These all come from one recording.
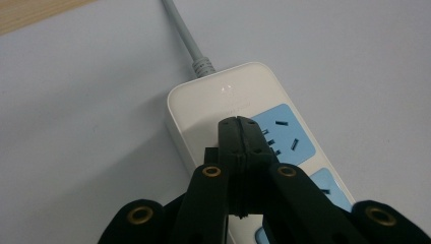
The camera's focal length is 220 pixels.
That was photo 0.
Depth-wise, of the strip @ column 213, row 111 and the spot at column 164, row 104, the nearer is the strip @ column 213, row 111.
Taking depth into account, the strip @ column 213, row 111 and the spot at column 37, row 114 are 10 centimeters apart.
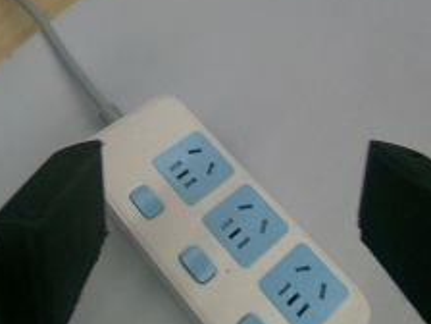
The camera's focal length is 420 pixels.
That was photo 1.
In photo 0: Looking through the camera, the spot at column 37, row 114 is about 12 centimeters away.
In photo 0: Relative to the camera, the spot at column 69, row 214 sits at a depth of 11 centimeters.
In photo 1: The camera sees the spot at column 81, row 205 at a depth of 8 centimeters.
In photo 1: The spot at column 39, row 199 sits 7 centimeters from the camera.
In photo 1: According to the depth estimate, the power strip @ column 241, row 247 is 21 centimeters from the camera.
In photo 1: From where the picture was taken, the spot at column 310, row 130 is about 29 centimeters away.
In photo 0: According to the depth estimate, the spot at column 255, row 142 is 8 centimeters from the camera.
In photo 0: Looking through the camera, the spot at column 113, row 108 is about 13 centimeters away.
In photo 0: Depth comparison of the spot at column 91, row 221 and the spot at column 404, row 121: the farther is the spot at column 404, row 121.
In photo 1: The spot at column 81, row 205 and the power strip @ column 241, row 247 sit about 14 centimeters from each other.
